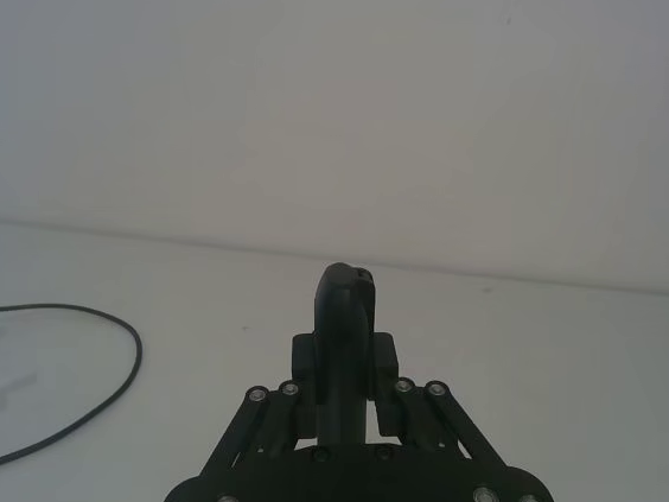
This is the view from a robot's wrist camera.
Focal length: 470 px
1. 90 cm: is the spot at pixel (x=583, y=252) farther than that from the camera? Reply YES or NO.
NO
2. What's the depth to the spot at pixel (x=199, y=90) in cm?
about 55.0 cm
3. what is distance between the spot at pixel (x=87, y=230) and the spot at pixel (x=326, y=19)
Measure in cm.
about 43.1 cm
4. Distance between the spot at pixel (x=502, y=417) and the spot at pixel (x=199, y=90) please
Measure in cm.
about 47.5 cm
